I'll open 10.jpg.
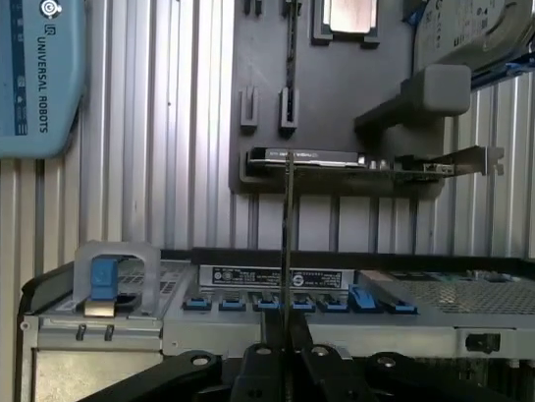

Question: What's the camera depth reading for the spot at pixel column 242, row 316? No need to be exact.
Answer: 21 centimeters

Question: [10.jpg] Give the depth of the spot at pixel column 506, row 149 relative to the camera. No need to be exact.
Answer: 39 centimeters

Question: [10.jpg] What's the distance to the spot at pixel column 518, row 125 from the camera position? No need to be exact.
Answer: 40 centimeters

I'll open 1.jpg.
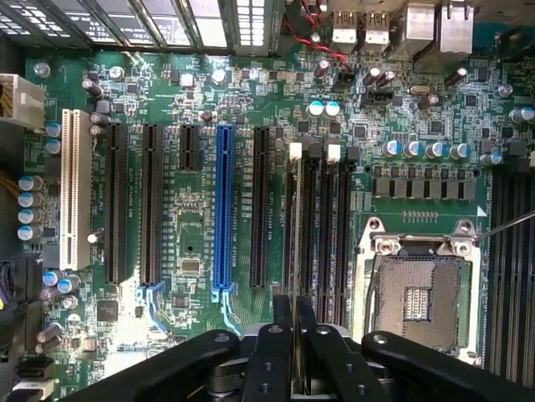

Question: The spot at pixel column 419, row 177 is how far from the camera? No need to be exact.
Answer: 19 centimeters

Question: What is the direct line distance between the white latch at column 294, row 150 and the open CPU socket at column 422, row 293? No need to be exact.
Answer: 11 centimeters

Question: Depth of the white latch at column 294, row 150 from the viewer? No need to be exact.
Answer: 17 centimeters

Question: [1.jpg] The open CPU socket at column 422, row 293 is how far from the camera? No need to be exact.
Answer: 19 centimeters

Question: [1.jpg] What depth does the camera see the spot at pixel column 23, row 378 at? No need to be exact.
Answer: 18 centimeters

